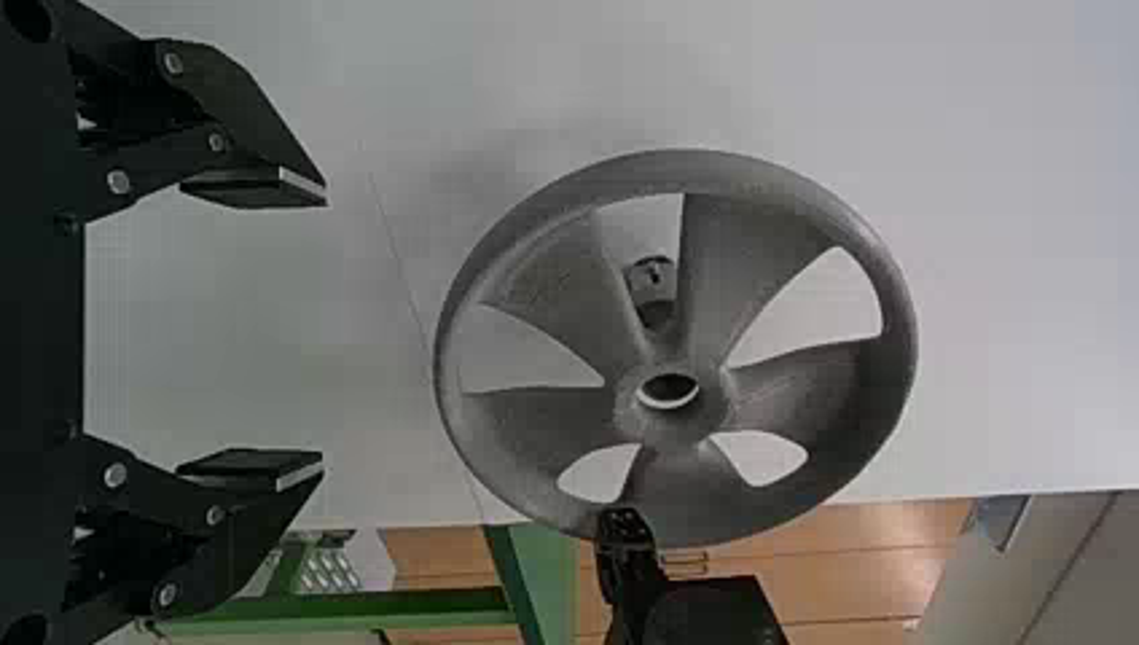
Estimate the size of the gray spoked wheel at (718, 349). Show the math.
True size ≈ 26.8 cm
Edge pixels: (436, 349), (914, 349)
Size in pixels = 914 - 436 = 478 px
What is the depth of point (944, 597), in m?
1.833
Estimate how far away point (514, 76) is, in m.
0.377
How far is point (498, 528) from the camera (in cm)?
67.9
